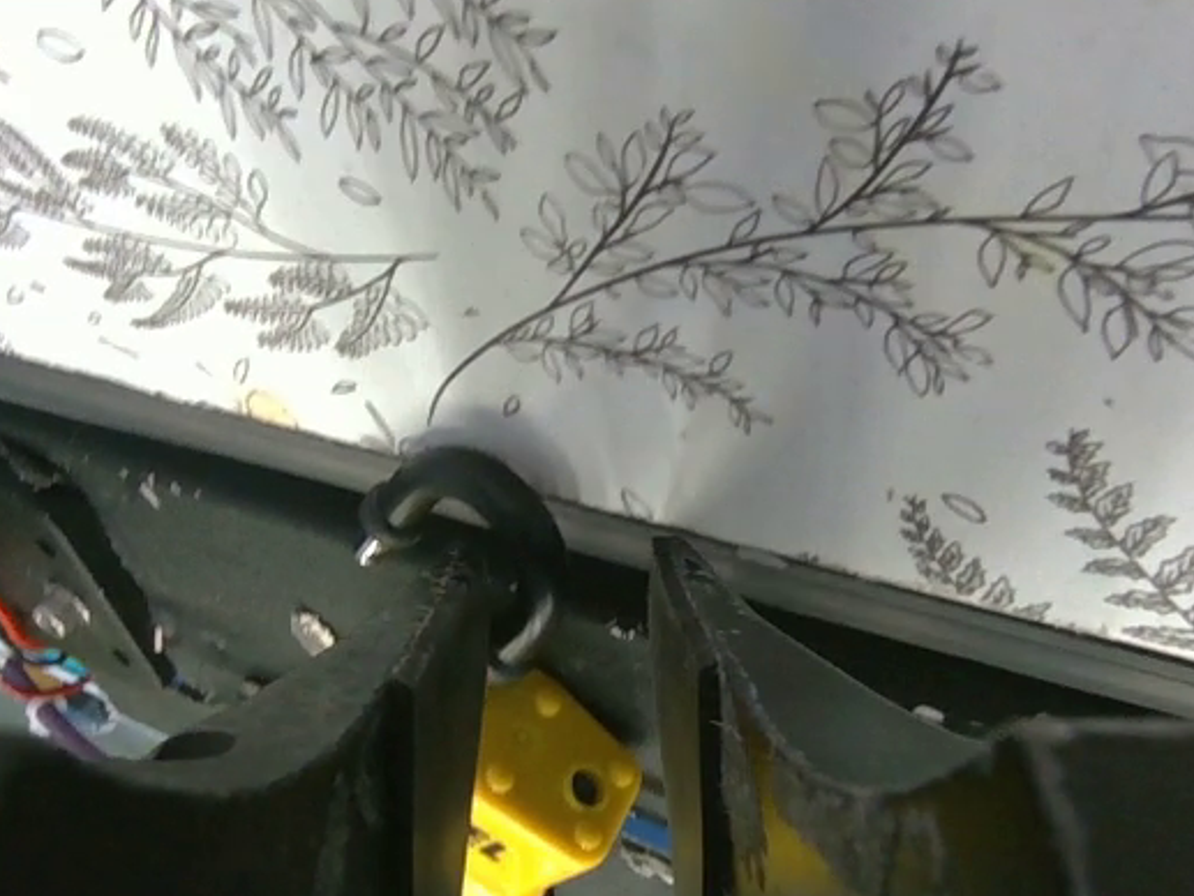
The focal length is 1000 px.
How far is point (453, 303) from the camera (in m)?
0.13
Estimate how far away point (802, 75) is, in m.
0.09
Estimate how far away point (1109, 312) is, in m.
0.09
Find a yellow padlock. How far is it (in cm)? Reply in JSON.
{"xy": [555, 790], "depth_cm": 16.1}
